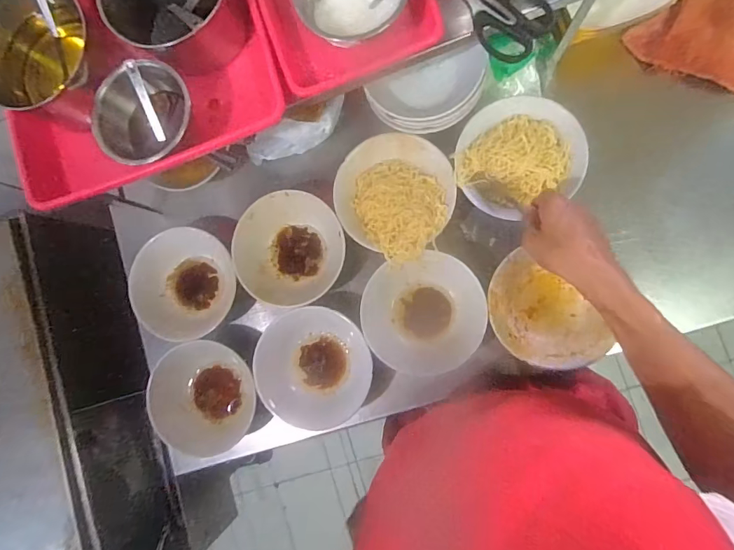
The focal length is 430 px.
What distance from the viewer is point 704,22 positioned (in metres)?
0.529

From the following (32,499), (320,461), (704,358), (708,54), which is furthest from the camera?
(320,461)

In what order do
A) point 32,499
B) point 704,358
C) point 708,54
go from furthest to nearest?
point 32,499 → point 708,54 → point 704,358

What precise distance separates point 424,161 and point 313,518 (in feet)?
4.345

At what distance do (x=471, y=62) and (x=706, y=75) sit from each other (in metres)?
0.299

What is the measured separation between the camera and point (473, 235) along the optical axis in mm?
596

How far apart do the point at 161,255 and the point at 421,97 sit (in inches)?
16.74

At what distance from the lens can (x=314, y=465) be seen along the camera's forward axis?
1.464 metres

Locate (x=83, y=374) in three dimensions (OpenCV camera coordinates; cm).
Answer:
(-48.3, 17.0, 73.4)

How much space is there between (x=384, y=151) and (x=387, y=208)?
0.248 feet

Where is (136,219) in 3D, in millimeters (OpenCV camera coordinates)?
(-362, -88, 674)

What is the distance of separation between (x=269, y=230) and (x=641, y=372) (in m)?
0.474

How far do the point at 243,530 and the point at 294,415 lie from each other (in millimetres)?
1192

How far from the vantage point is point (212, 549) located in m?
1.490

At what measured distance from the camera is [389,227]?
1.842ft

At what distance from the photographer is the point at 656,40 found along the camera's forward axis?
0.555 m

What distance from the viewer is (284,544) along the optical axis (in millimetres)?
1441

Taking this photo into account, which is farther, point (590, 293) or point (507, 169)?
point (507, 169)

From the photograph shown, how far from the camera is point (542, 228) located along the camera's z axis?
1.416 feet

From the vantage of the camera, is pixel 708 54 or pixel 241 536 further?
pixel 241 536

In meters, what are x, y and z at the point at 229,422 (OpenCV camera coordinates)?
(-0.199, 0.213, 0.621)

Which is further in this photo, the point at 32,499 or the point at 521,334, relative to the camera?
the point at 32,499

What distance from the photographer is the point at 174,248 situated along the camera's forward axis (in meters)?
0.625
